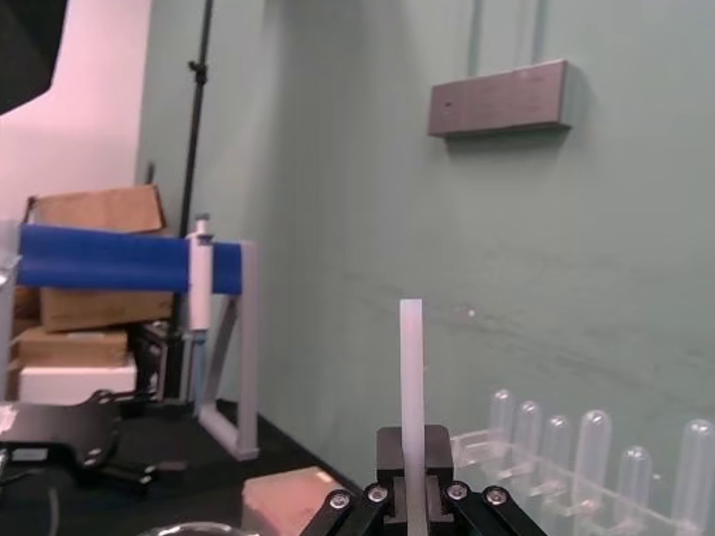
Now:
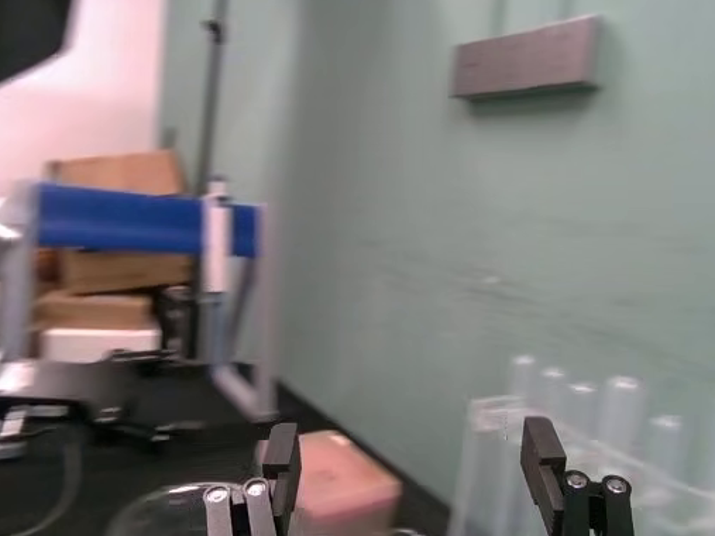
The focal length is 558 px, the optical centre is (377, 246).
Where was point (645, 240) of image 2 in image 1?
[617, 273]
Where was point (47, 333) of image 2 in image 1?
[23, 373]
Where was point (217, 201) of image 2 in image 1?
[201, 239]
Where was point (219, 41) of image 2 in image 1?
[201, 81]
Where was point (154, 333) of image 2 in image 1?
[130, 370]
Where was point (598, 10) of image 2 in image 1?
[567, 54]
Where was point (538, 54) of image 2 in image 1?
[511, 96]
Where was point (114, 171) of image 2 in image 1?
[95, 208]
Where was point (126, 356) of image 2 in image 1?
[110, 397]
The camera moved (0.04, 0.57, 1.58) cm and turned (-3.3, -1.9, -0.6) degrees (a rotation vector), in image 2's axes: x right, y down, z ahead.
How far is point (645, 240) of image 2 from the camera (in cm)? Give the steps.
Same point in image 1: (617, 273)
Lens distortion: small
Corrected for the turn = (617, 273) rotated by (3.3, 1.9, 0.6) degrees = (639, 244)
Disparity in x = 639 - 645 = -6 px, too small to triangulate
Estimated depth: about 68.7 cm
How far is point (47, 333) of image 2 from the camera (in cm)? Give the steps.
Same point in image 1: (23, 373)
Lens distortion: small
Corrected for the turn = (23, 373) rotated by (3.3, 1.9, 0.6) degrees = (51, 334)
Disparity in x = 51 - 47 = 4 px, too small to triangulate
Estimated depth: about 167.8 cm
